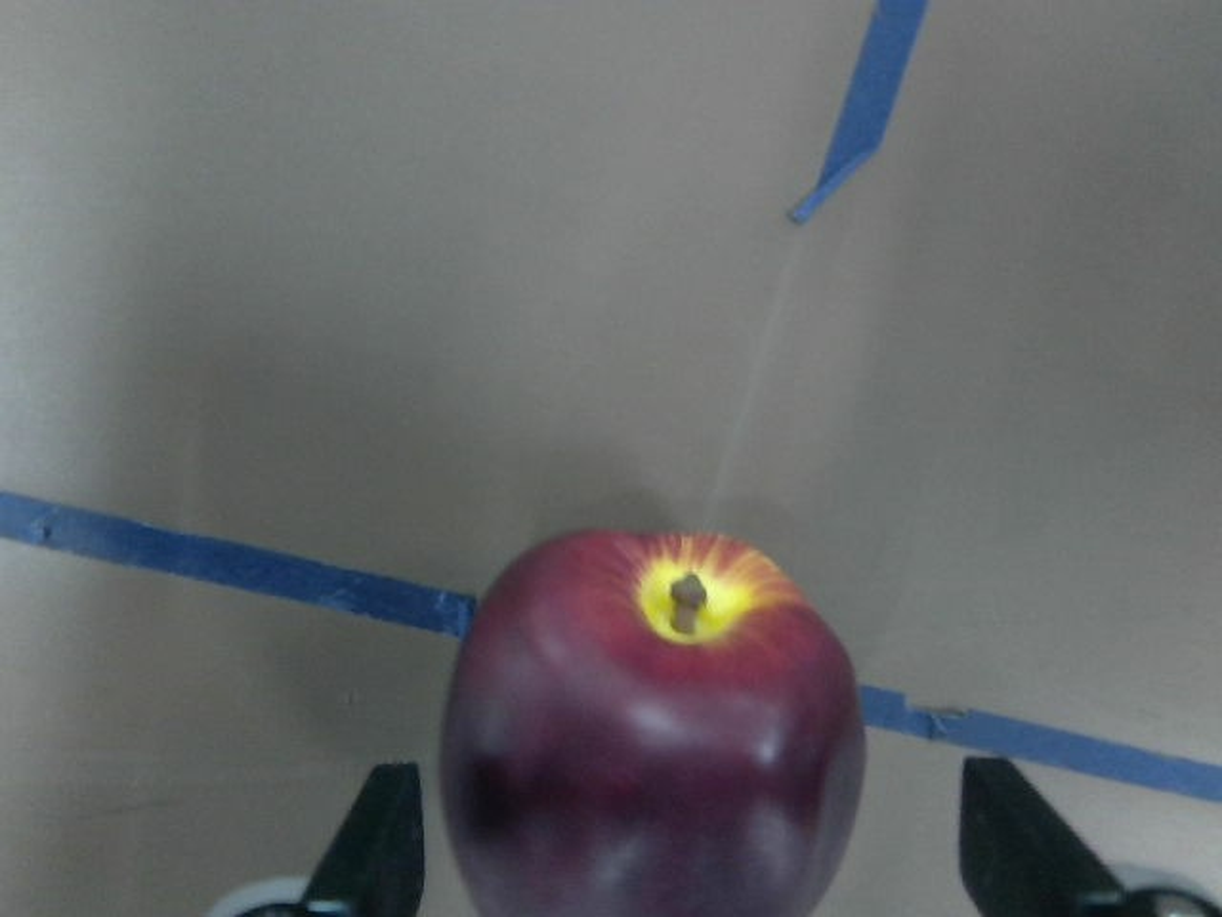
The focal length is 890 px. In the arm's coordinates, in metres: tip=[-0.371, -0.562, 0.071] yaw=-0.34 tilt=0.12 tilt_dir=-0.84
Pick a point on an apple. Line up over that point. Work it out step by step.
Apple: pixel (655, 736)
Spot straight below the gripper: (684, 779)
Error right in the picture: about -0.006 m
Error up in the picture: about 0.013 m
Picture right, in the arm's axes = (cos(yaw), sin(yaw)) = (cos(-0.34), sin(-0.34)) = (0.943, -0.333)
Picture up, in the arm's axes = (-sin(yaw), cos(yaw)) = (0.333, 0.943)
Move = error right * picture right + error up * picture up = -0.006 * (0.943, -0.333) + 0.013 * (0.333, 0.943) = (-0.001, 0.014) m
New position = tip + move = (-0.371, -0.562) + (-0.001, 0.014) = (-0.372, -0.548) m
Length of the move = sqrt((-0.001)^2 + 0.014^2) = 0.014 m
Lined up before moving (within 0.02 m)? 0.014 < 0.02, so yes
